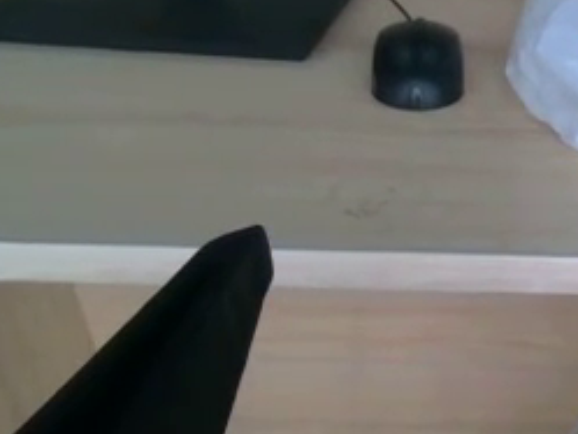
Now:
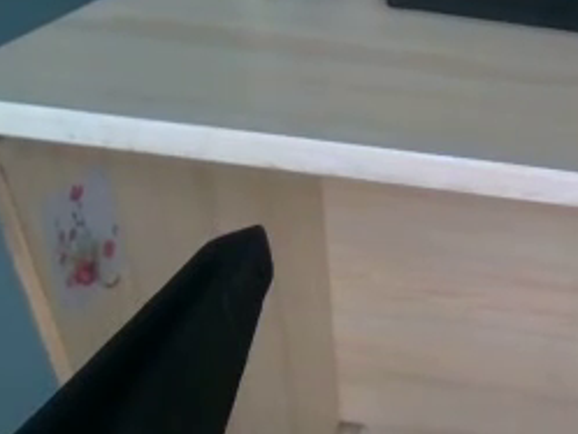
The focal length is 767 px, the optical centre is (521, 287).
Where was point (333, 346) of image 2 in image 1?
hidden
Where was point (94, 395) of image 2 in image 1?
on the gripper
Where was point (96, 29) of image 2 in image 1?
out of view
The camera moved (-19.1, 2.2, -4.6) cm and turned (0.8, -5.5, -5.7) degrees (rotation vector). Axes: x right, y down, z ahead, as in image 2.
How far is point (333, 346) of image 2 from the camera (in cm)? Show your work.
Same point in image 1: hidden, so can't triangulate
Depth ≈ 108.6 cm
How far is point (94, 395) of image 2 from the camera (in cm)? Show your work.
Same point in image 1: it moves with the camera, so can't triangulate
Depth ≈ 8.8 cm
